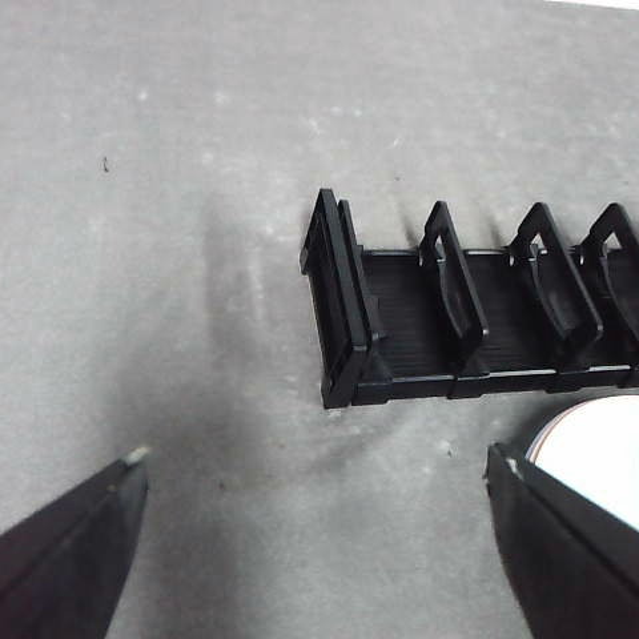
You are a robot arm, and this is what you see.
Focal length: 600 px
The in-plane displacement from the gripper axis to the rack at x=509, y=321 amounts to 136 mm to the right and 82 mm down.
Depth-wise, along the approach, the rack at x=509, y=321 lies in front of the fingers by 303 mm.
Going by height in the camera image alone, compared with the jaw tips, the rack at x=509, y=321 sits higher.
